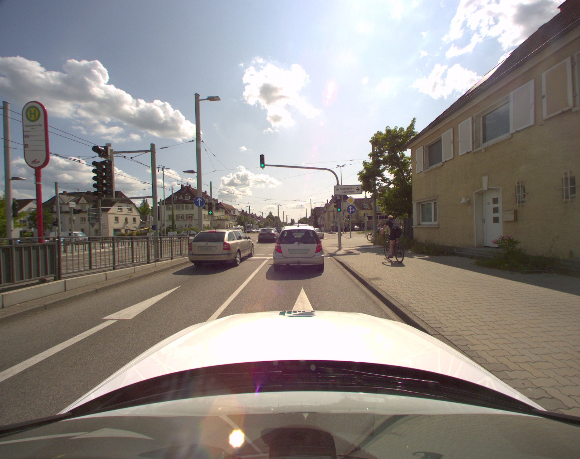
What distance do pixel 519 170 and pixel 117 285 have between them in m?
12.3

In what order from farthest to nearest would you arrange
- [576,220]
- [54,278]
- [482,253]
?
1. [482,253]
2. [576,220]
3. [54,278]

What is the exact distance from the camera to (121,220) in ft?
197

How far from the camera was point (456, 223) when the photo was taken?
378 inches

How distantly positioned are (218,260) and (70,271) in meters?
3.48

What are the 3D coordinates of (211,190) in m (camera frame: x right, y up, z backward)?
(-5.43, 2.43, -14.22)

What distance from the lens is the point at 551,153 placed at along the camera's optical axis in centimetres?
607

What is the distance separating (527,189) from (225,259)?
9.83 m

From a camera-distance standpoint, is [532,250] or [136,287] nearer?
[136,287]

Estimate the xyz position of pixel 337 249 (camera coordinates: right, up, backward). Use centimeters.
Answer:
(279, -135, -1384)

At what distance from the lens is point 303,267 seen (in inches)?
300

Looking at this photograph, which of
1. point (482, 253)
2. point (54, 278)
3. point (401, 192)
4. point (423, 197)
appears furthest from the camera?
point (401, 192)

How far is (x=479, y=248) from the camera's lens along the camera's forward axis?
8065 mm

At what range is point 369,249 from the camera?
40.8 ft

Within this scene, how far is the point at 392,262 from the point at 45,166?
386 inches

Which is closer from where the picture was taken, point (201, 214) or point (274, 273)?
point (274, 273)

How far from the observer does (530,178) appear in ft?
21.7

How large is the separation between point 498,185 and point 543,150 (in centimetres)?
155

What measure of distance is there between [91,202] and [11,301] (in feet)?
238

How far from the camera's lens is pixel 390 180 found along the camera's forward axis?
1761cm

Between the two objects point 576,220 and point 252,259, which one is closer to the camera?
point 576,220

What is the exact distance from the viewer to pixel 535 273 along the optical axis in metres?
5.33

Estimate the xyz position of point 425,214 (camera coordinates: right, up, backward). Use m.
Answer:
(7.52, 0.77, -12.45)
